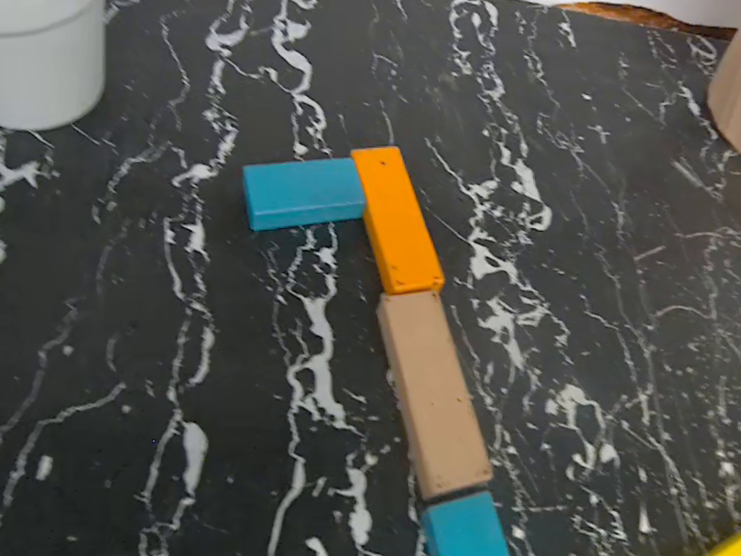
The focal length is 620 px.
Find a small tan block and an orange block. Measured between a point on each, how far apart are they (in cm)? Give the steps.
Small tan block: pixel (452, 462), depth: about 26.8 cm
Orange block: pixel (408, 267), depth: about 31.7 cm
Difference across the image: about 8.0 cm
Depth difference = 31.7 - 26.8 = 4.9 cm
Total distance = sqrt(difference across the image^2 + depth difference^2) = sqrt(8.0^2 + 4.9^2) = 9.4 cm
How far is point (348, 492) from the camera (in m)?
0.264
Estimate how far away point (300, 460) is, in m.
0.266
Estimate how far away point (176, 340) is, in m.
0.278
